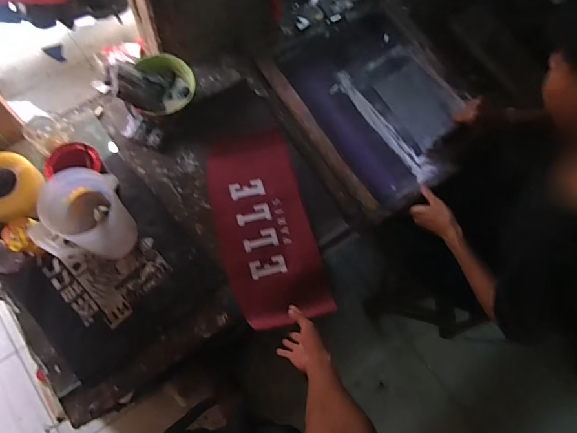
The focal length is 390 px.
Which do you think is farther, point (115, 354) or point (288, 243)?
point (288, 243)

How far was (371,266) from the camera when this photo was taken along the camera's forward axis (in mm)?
1439

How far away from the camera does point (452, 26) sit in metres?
1.25

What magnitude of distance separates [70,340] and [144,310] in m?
0.16

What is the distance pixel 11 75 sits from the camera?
1641 millimetres

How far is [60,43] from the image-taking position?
1.66m

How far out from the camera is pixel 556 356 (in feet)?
4.32

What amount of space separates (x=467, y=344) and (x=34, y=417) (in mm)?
1482

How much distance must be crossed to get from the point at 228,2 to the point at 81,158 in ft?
1.83

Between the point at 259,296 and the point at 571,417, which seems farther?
the point at 571,417

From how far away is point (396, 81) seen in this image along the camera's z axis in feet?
3.65

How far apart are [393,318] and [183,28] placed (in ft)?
3.87

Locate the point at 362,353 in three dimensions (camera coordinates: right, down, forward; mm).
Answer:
(274, 514, 1459)

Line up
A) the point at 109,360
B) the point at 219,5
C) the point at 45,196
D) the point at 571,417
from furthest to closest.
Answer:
the point at 571,417, the point at 219,5, the point at 109,360, the point at 45,196

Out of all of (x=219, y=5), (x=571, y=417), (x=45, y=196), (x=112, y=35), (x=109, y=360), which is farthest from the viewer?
(x=112, y=35)

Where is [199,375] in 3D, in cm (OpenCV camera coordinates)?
(-19.3, 34.4, 81.9)

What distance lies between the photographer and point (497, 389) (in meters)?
1.34

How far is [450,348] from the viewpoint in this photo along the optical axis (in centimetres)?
141.9

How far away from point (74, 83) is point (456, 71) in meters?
1.56

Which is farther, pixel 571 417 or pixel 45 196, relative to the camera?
pixel 571 417

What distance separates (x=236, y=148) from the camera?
978 mm

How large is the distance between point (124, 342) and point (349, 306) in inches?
34.75

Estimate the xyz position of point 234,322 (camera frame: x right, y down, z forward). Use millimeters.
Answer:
(-121, 235, 849)
